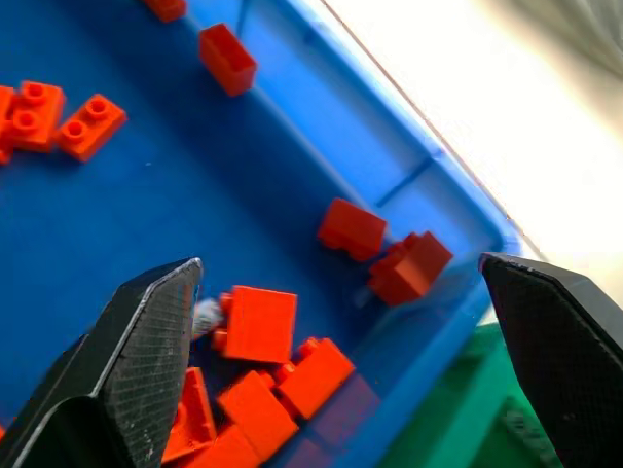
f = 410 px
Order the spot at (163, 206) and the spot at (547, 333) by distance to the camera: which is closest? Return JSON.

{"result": "spot at (547, 333)"}

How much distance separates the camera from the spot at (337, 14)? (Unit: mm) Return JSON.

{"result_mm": 265}

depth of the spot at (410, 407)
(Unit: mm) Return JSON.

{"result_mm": 136}

